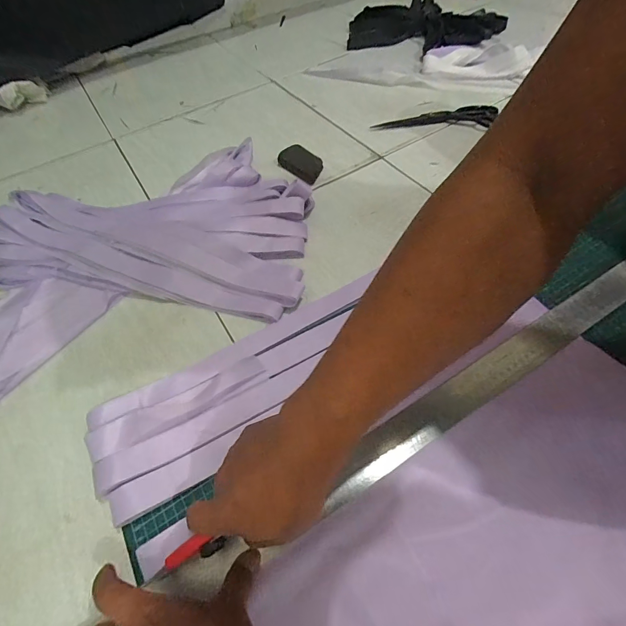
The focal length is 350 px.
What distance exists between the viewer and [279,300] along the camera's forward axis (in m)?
0.450

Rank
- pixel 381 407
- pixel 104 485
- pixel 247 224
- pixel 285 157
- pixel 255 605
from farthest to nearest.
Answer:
pixel 285 157
pixel 247 224
pixel 104 485
pixel 255 605
pixel 381 407

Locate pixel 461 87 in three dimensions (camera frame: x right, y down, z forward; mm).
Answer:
(312, -484, 742)

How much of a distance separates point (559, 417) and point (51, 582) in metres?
0.503

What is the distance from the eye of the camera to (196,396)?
0.389 metres

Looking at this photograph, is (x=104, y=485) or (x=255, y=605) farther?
(x=104, y=485)

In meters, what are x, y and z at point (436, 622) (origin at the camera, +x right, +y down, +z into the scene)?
(0.094, 0.238, 0.299)

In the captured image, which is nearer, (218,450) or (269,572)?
(269,572)

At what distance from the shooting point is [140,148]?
627mm

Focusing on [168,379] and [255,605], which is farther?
[168,379]

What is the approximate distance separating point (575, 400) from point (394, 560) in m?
0.244

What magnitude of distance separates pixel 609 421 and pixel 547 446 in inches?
2.77

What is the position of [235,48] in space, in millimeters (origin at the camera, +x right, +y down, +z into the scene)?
(-225, -753, 928)

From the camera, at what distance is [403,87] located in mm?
757

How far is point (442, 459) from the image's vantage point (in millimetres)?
361

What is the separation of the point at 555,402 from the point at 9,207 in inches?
30.52

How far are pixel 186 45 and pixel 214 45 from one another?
0.280 feet

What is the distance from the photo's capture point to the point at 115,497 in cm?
32.8

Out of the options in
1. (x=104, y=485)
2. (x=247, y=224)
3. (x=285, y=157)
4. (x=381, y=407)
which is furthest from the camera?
(x=285, y=157)

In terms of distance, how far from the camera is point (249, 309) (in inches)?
18.01

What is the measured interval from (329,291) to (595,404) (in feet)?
0.994

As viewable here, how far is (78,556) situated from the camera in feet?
1.049

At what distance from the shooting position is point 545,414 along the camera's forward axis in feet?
1.258
